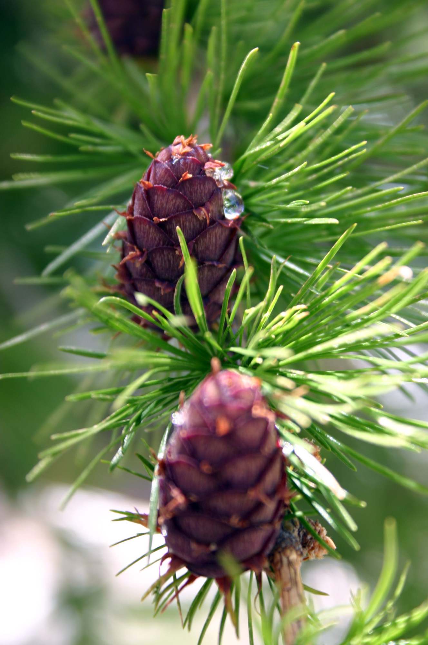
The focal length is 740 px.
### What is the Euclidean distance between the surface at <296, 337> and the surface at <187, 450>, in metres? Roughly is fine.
0.03 metres

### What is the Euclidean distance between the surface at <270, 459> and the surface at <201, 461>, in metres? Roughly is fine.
0.01 metres

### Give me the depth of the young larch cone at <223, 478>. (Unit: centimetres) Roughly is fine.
11 centimetres

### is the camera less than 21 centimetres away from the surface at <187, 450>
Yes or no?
yes

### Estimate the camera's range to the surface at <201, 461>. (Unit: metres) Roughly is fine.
0.11 metres

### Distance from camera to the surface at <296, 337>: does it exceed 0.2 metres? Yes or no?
no

